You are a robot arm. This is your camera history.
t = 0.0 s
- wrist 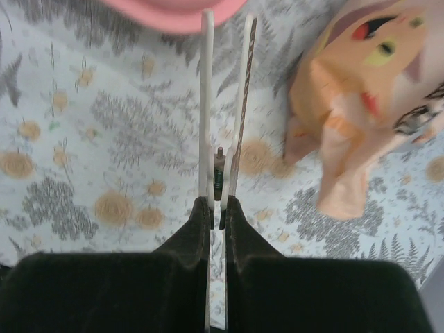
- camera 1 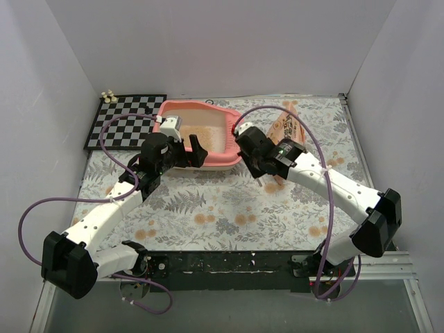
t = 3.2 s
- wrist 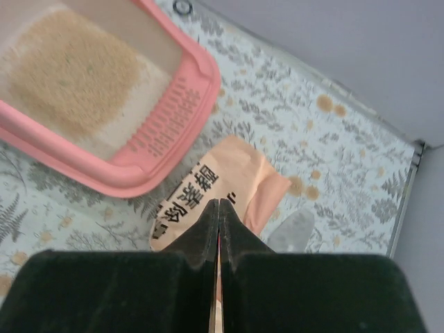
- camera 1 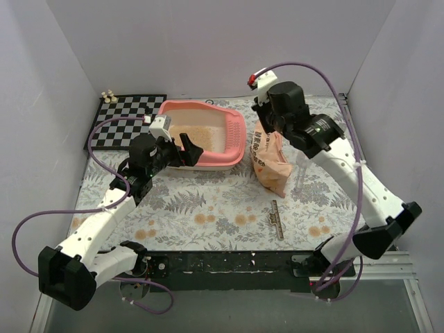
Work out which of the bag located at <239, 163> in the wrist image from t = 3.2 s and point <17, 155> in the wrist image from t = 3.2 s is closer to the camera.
The bag located at <239, 163> in the wrist image from t = 3.2 s, by the look of it.
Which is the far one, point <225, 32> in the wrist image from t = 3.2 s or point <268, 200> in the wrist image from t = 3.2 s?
Looks like point <225, 32> in the wrist image from t = 3.2 s.
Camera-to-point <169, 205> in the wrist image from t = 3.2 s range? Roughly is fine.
I'd estimate 280 mm.
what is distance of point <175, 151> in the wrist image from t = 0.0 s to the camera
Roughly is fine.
I'd estimate 307 mm.
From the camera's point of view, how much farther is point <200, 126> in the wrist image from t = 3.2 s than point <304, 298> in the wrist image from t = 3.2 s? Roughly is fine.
Roughly 386 mm.
